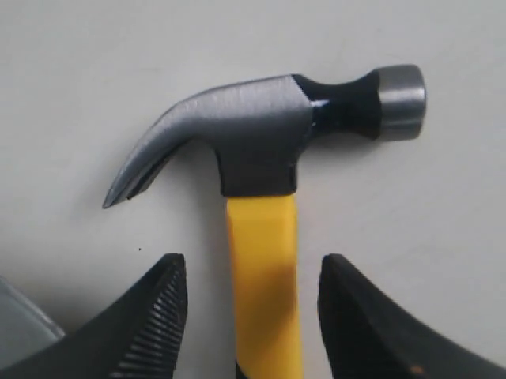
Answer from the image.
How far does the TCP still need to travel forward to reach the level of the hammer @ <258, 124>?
1.8 cm
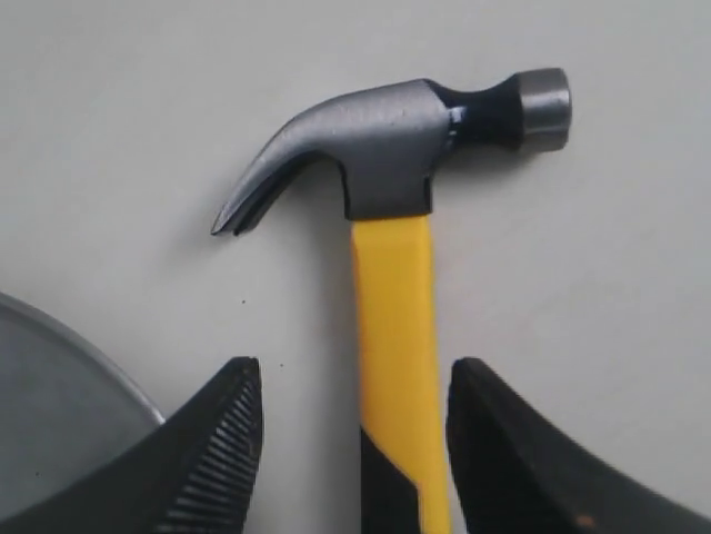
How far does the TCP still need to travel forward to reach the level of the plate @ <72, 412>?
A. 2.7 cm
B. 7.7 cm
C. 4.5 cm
B
